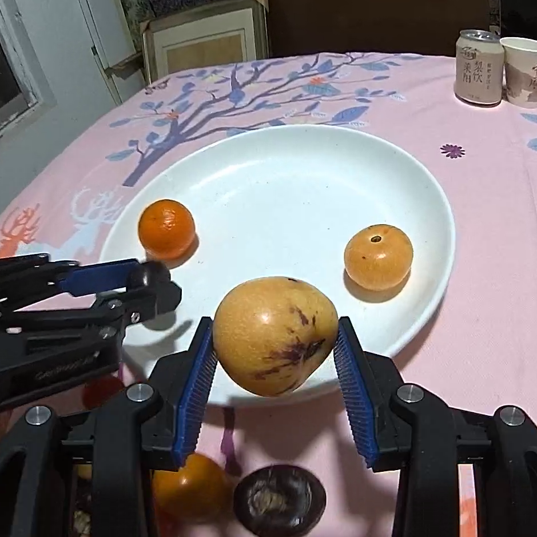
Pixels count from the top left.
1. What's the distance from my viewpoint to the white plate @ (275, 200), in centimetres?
30.0 cm
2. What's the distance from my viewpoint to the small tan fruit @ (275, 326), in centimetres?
9.7 cm
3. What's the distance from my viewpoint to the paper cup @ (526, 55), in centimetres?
30.4 cm
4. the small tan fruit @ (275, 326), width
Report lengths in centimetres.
3.6 cm
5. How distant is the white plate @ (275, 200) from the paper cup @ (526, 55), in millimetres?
358 mm
